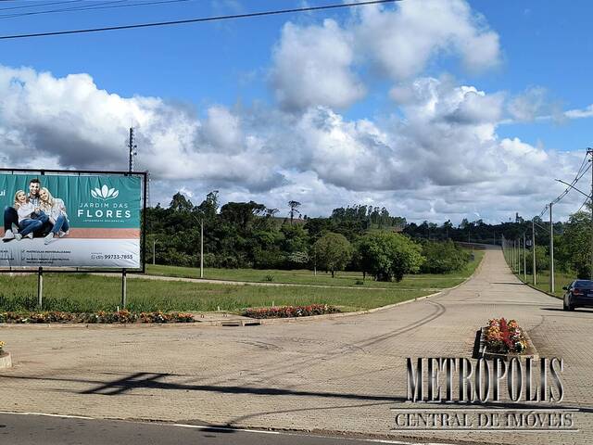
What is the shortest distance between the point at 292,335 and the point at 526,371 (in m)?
8.19

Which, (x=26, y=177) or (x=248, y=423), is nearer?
(x=248, y=423)

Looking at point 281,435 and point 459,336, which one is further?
point 459,336

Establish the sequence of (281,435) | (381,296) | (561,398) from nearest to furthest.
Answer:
(281,435) < (561,398) < (381,296)

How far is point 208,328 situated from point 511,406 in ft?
39.1

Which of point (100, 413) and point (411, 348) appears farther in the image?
point (411, 348)

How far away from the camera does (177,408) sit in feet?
29.3

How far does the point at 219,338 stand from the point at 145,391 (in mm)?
6933

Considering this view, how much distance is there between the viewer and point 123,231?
2400 cm

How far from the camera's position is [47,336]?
17188 mm

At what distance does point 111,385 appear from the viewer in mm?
10570

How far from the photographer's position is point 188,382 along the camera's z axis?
35.7 ft

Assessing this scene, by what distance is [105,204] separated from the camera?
2392cm

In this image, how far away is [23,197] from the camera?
76.5 ft

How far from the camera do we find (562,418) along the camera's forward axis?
27.5ft

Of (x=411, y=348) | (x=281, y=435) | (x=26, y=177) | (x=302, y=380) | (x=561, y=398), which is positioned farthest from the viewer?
(x=26, y=177)

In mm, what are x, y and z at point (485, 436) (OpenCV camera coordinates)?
(2145, 2430, 7582)

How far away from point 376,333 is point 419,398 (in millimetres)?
9172

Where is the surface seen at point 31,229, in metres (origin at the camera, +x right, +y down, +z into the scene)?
(-9.31, 0.24, 23.47)

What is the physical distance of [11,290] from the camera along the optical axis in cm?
3359

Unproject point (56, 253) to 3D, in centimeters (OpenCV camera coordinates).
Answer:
(-849, 110, 2362)

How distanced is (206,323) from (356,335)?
4.89 meters

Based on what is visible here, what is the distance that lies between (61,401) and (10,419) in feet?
3.99
